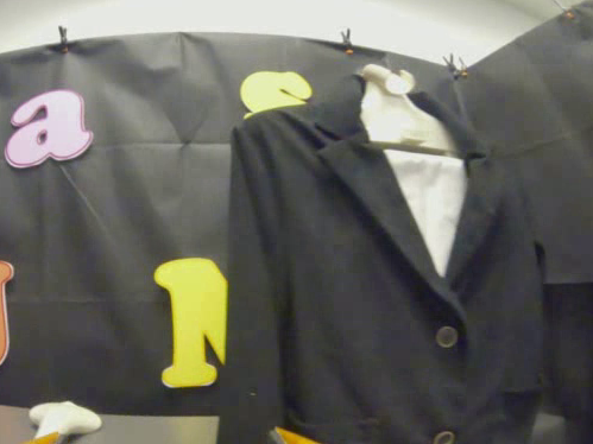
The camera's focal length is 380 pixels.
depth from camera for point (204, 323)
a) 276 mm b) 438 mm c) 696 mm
c

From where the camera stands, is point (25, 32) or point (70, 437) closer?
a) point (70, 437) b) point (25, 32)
a

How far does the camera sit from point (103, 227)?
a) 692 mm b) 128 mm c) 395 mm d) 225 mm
a

